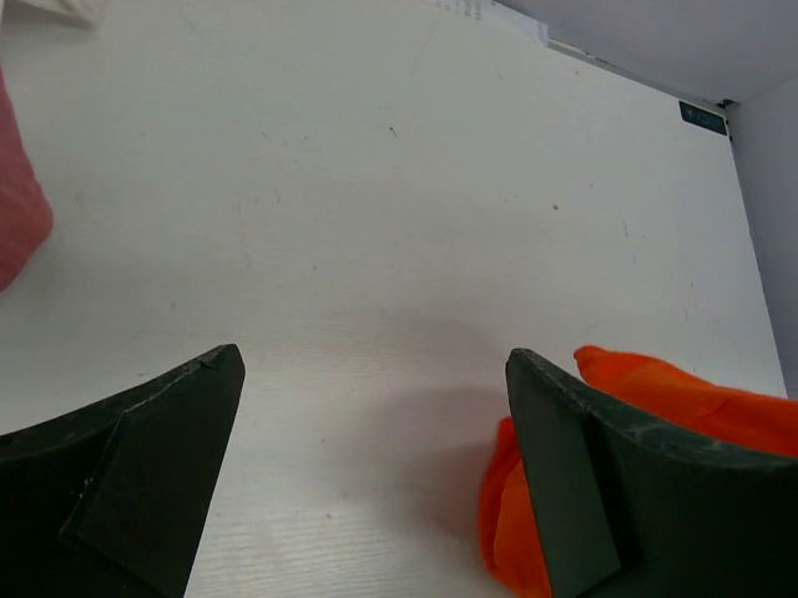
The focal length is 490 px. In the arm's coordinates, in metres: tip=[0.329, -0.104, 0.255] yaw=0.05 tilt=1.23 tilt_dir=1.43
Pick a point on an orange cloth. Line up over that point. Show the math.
Orange cloth: at (761, 422)
Going straight down, the gripper lands at: (234, 412)
Offset right in the picture ≈ 0.174 m
Offset up in the picture ≈ -0.016 m
Picture right, in the arm's axes = (cos(yaw), sin(yaw)) = (cos(0.05), sin(0.05)) = (0.999, 0.050)
Picture up, in the arm's axes = (-sin(yaw), cos(yaw)) = (-0.050, 0.999)
Move = offset right × picture right + offset up × picture up = 0.174 × (0.999, 0.050) + (-0.016) × (-0.050, 0.999) = (0.175, -0.007) m
Target = tip + move = (0.329, -0.104) + (0.175, -0.007) = (0.504, -0.111) m
Distance to move = √(0.175² + (-0.007)²) = 0.175 m
Lined up before moving (within 0.02 m)? 0.175 ≥ 0.02, so no
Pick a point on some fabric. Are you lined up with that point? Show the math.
Fabric: at (26, 214)
Going straight down, the gripper lands at: (234, 412)
Offset right in the picture ≈ -0.139 m
Offset up in the picture ≈ 0.107 m
Picture right, in the arm's axes = (cos(yaw), sin(yaw)) = (cos(0.05), sin(0.05)) = (0.999, 0.050)
Picture up, in the arm's axes = (-sin(yaw), cos(yaw)) = (-0.050, 0.999)
Move = offset right × picture right + offset up × picture up = -0.139 × (0.999, 0.050) + 0.107 × (-0.050, 0.999) = (-0.144, 0.100) m
Target = tip + move = (0.329, -0.104) + (-0.144, 0.100) = (0.185, -0.004) m
Distance to move = √((-0.144)² + 0.100²) = 0.175 m
Lined up (within 0.02 m)? 0.175 ≥ 0.02, so no
